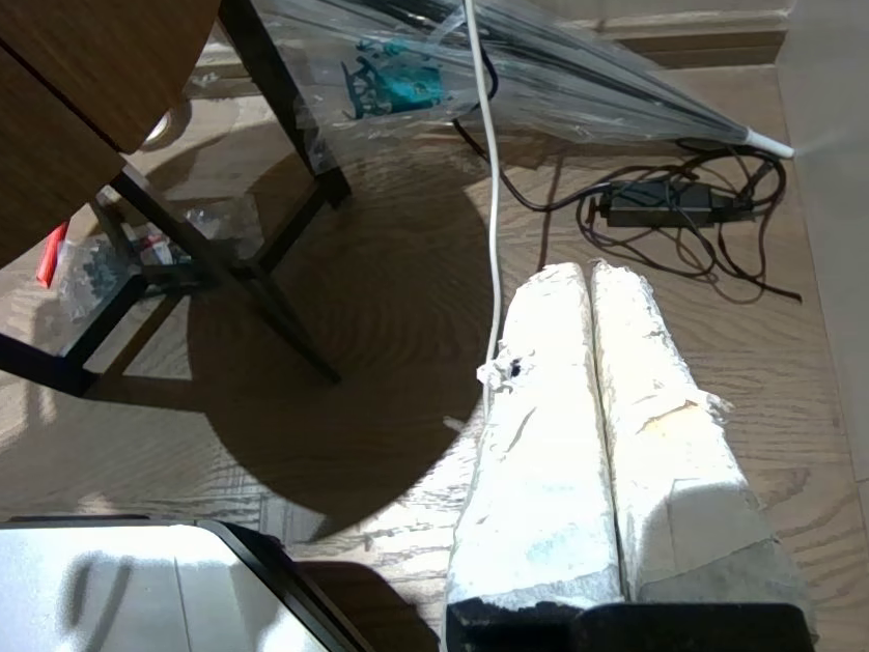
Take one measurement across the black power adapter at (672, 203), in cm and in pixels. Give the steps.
True size ≈ 15.9 cm
Edge pixels: (598, 203), (738, 203)
Apparent size = 738 - 598 = 140 px
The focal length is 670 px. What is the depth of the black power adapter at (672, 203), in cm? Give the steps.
Depth = focal length × true size / apparent size = 670 × 15.9 / 140 = 76.1 cm
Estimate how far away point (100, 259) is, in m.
0.823
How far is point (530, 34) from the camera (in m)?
0.670
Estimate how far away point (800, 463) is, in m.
0.650
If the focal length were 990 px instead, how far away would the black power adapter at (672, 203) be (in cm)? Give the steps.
Depth = focal length × true size / apparent size = 990 × 15.9 / 140 = 112.4 cm
